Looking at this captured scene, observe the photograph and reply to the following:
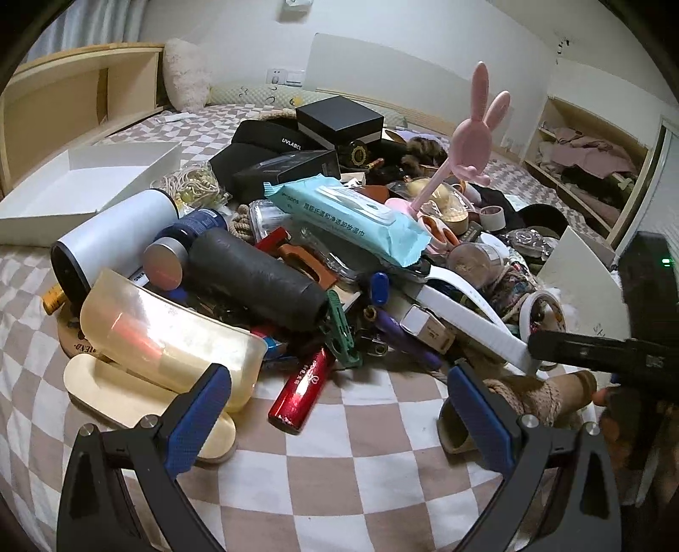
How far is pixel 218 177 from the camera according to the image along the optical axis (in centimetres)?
30.0

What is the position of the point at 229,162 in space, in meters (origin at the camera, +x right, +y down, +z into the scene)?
(-0.152, -0.183, 0.316)

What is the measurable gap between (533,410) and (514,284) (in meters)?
0.17

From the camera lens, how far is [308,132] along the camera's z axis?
0.36 m

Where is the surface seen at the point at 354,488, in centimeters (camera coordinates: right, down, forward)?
(1.0, 11.2, 11.8)

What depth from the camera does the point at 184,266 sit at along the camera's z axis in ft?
0.54

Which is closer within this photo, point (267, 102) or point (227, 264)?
point (227, 264)

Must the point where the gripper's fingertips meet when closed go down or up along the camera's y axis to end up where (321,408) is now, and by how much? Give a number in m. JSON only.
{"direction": "down", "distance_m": 0.041}

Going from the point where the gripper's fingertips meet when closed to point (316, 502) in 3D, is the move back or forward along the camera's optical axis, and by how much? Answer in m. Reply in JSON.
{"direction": "back", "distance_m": 0.023}

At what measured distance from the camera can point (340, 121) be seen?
323 mm

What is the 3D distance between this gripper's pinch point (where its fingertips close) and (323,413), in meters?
0.05

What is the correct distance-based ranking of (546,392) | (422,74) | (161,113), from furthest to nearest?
1. (422,74)
2. (161,113)
3. (546,392)

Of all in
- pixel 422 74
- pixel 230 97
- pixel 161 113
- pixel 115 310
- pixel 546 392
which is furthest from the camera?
pixel 422 74

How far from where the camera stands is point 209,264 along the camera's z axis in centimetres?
16.3

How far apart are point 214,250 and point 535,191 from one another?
1320 millimetres

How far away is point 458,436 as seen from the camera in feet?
0.48

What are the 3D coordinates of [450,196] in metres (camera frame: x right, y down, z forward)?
(0.157, -0.131, 0.321)

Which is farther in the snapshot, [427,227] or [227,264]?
[427,227]

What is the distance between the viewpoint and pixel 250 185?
274mm

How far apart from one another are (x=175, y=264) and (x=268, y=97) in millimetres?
1040

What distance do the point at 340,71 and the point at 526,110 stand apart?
1127 mm

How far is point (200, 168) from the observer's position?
0.28m

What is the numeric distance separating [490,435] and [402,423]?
0.10 metres

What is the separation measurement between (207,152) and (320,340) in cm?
48.1

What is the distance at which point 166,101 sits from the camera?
63.7cm

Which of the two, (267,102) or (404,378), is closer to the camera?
(404,378)

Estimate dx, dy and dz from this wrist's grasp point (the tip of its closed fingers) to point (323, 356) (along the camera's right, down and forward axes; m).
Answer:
(-0.009, 0.010, 0.043)
